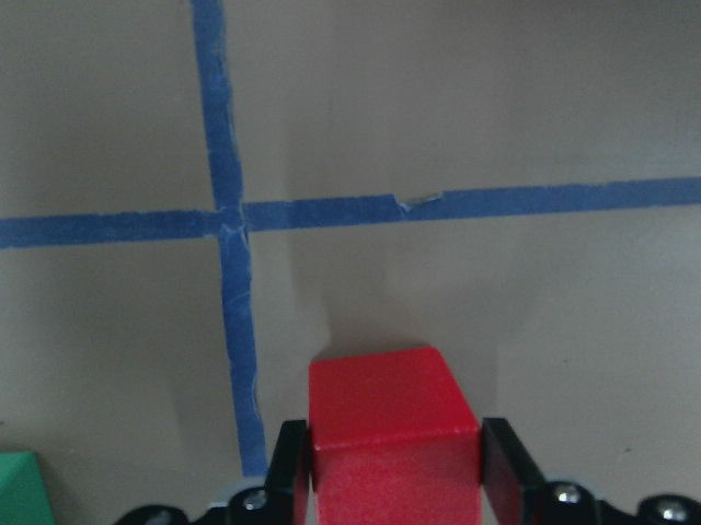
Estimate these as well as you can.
depth to the green block at (23, 494):
17.6 cm
depth to the red block at (395, 427):
14.4 cm
lateral correction for the green block at (23, 494):
Left
Image vertical correction to aim the gripper at the green block at (23, 494):
Down
